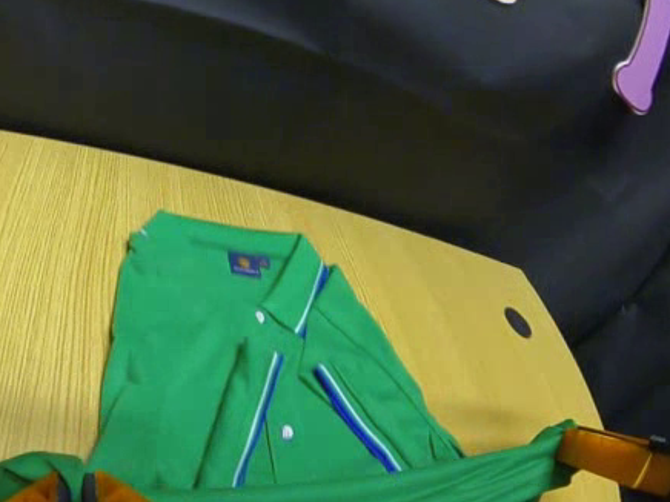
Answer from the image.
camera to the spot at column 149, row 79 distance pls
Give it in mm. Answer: about 421 millimeters
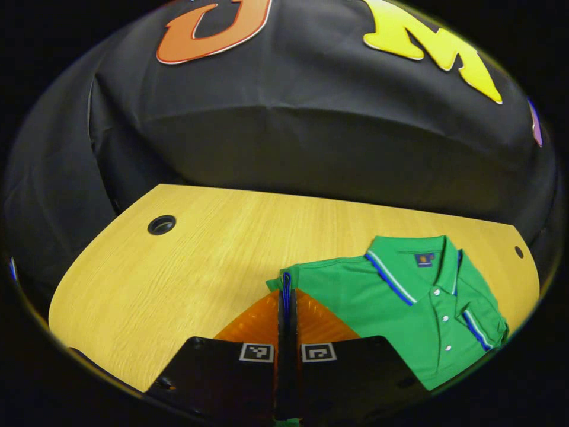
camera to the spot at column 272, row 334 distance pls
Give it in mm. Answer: about 82 millimeters
